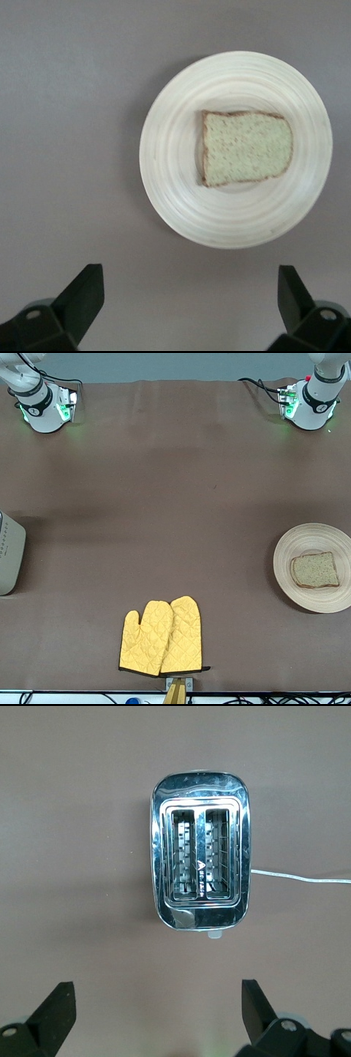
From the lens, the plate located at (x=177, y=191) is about 459 mm away.
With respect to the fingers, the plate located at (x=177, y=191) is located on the left.
